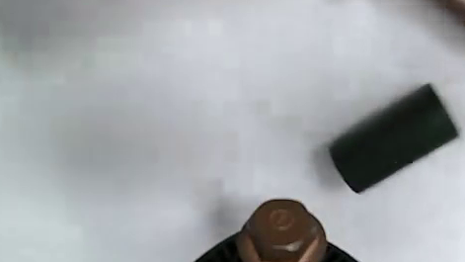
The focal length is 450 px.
camera depth of the copper bolt: 10.0 cm
longest extent of the loose black sleeve: 3.5 cm
the loose black sleeve - width: 1.9 cm
spatial distance the copper bolt near [283, 247] to the loose black sleeve near [393, 137]: 4.8 cm
